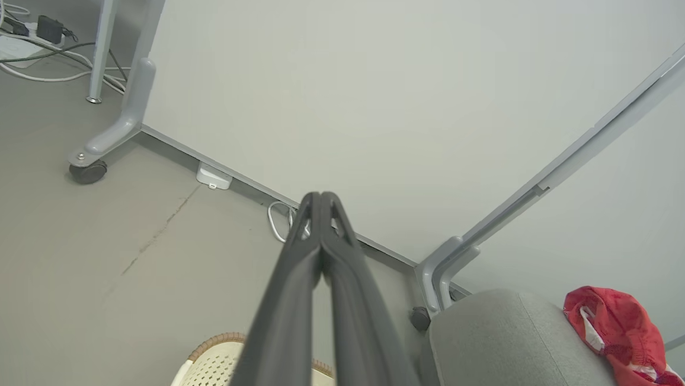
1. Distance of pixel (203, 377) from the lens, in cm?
approximately 44.0 centimeters
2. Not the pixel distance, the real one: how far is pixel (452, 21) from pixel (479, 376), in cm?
approximately 69.4 centimeters
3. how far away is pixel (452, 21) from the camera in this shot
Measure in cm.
approximately 57.8 centimeters
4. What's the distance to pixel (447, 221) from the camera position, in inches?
approximately 34.6 inches
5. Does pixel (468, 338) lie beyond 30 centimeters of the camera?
yep
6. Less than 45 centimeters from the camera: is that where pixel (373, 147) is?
nope
